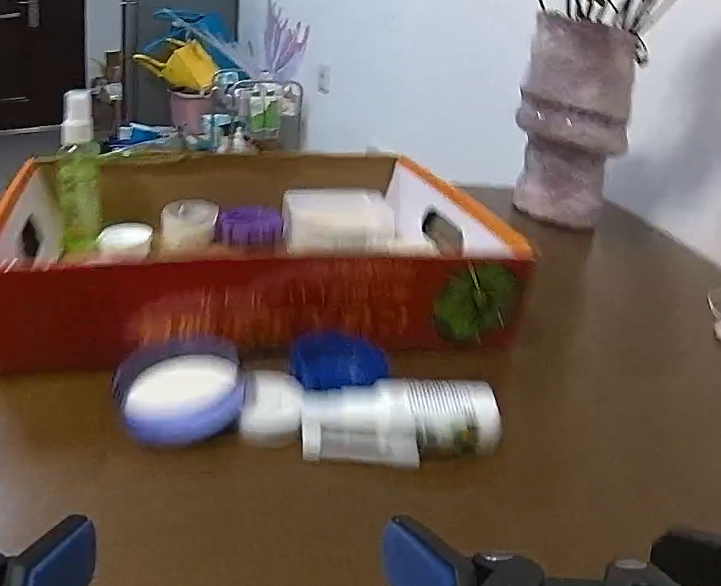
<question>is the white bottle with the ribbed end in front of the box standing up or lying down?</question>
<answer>lying on its side</answer>
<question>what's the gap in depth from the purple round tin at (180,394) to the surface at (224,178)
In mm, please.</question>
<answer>228</answer>
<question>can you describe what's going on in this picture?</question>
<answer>a brown table holds a red and orange open box with bottles and containers inside, and a few blurry white, blue and purple items sit in front of it. there's a pinkish-grey vase behind on the right, and a cluttered corner with a yellow watering can in the background. dark gripper parts with blue pads show along the bottom edge.</answer>
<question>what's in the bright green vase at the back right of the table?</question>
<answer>the vase is actually a dull pinkish-grey, and it has some thin dark stems in it.</answer>
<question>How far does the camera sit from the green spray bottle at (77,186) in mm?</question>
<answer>435</answer>
